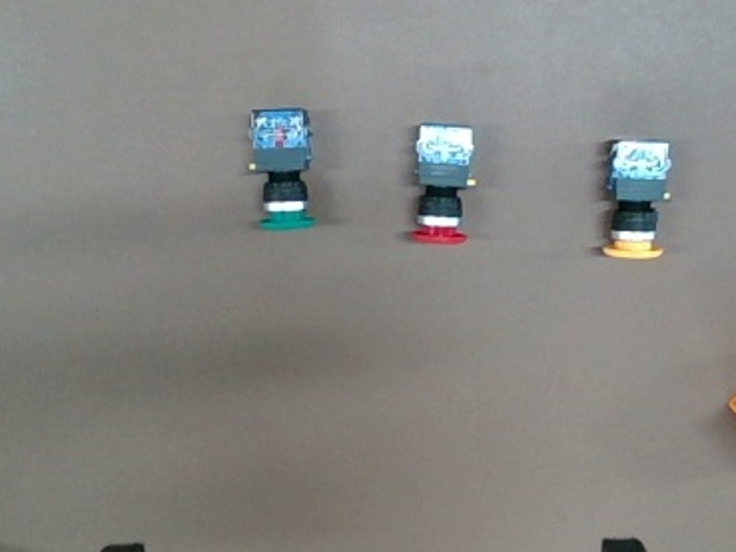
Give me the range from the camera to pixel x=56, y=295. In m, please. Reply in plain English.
It's about 0.561 meters away.
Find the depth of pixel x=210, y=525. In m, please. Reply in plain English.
About 0.591 meters.
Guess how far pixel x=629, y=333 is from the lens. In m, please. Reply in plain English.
That's 0.534 meters.
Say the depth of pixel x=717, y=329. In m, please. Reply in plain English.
Close to 0.528 meters.
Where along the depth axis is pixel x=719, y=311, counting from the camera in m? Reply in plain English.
About 0.525 meters from the camera.
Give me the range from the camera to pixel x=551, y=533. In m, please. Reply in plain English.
Around 0.573 meters.
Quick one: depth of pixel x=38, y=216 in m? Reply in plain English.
The camera is 0.549 meters from pixel x=38, y=216.
